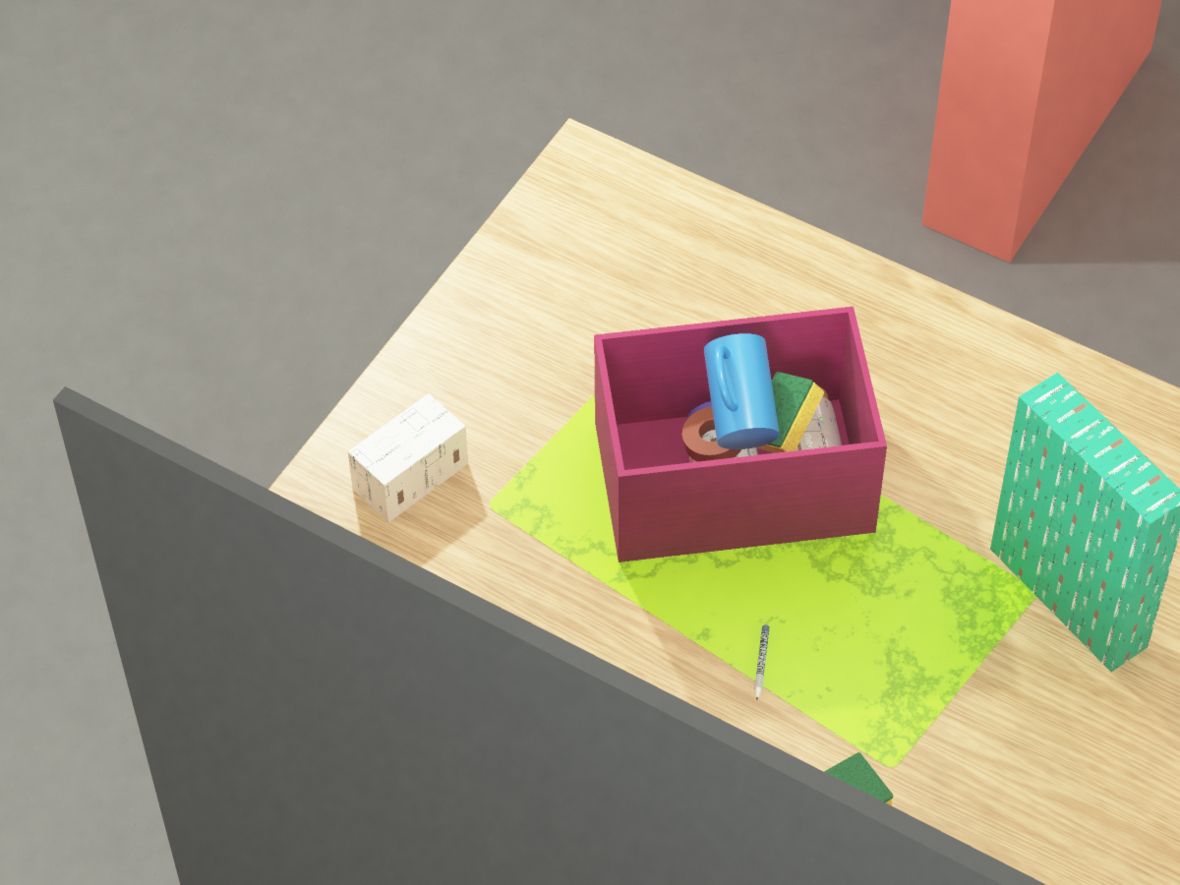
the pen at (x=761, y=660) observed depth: 10.6 feet
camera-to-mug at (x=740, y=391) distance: 10.6 feet
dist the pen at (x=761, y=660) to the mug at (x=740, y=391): 1.0 feet
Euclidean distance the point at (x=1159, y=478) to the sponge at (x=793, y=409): 1.5 feet
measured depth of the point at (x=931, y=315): 11.6 feet
